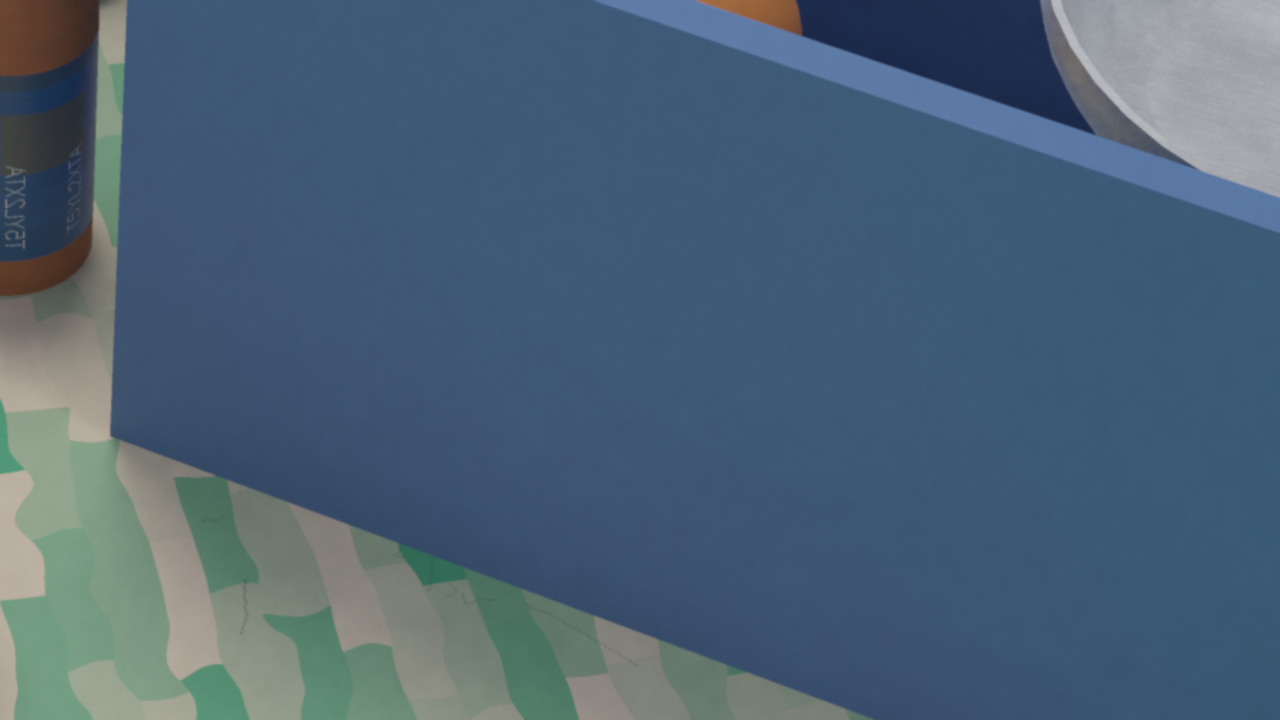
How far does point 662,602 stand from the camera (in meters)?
0.938

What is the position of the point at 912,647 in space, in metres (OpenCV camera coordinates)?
(0.078, 0.082, 0.914)

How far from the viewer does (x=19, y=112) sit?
3.157ft

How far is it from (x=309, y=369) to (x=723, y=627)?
0.143 meters

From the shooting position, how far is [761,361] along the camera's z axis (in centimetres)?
86.4

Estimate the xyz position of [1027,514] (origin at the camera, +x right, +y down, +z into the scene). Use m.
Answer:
(0.105, 0.042, 0.866)

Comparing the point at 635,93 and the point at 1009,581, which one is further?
the point at 1009,581

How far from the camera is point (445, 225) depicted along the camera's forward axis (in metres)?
0.872

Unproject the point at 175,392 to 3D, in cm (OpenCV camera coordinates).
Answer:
(-13.9, 1.0, 95.3)

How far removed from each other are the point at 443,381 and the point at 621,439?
54mm

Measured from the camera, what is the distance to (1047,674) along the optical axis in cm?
90.2

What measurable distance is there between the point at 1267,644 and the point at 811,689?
0.142 metres

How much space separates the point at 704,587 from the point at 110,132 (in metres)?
0.286

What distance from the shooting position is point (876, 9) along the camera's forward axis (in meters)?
1.134

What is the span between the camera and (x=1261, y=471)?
828 millimetres

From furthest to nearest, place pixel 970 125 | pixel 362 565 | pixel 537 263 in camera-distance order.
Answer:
pixel 362 565, pixel 537 263, pixel 970 125

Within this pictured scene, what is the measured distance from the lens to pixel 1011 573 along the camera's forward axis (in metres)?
0.882

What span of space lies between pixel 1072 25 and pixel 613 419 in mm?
184

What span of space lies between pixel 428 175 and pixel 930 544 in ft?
0.566

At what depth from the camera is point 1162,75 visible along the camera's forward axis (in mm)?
957

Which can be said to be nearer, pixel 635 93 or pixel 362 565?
pixel 635 93

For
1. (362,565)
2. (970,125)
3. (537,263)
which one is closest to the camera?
(970,125)
